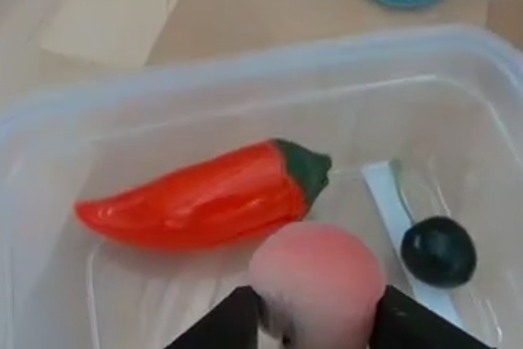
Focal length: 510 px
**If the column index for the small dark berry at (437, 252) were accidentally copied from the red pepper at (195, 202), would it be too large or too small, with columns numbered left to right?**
too small

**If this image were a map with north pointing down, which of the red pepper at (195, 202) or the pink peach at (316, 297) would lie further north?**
the pink peach

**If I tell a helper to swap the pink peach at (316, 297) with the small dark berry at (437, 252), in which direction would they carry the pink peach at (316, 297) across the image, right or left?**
right

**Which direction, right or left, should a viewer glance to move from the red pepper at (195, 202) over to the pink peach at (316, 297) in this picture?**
right

